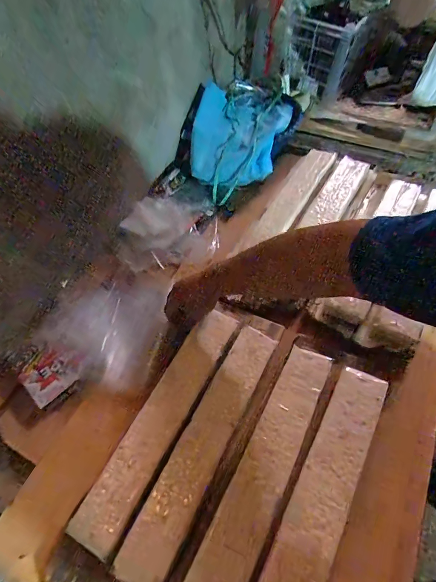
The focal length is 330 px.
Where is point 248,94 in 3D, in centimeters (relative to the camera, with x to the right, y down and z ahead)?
(8.3, -54.3, 91.4)

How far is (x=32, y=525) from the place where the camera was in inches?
18.92

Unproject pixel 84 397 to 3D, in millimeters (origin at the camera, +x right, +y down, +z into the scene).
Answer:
(-230, 184, 571)

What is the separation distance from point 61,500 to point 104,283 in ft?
1.322

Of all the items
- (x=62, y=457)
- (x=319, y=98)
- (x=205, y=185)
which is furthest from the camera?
(x=319, y=98)

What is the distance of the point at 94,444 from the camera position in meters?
0.536

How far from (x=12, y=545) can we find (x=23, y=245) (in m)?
0.504

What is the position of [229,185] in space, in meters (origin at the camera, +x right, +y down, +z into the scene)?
(0.031, -0.277, 0.872)

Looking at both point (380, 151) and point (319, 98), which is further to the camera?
point (319, 98)

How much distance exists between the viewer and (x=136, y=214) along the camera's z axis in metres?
0.773

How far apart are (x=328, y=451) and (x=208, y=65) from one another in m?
0.915

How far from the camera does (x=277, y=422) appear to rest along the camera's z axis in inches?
18.42

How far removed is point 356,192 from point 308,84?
0.523m

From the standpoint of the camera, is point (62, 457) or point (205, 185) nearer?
point (62, 457)

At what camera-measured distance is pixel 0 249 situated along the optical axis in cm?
64.6

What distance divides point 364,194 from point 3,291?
78.9cm

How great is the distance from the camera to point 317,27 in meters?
0.829

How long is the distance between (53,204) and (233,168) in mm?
437

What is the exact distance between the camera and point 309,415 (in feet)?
1.541

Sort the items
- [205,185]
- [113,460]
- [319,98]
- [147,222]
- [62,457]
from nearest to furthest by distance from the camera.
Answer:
[113,460] → [62,457] → [147,222] → [205,185] → [319,98]

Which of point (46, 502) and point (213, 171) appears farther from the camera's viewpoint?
point (213, 171)

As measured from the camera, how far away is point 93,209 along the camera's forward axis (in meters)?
0.734

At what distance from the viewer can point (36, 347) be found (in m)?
0.643
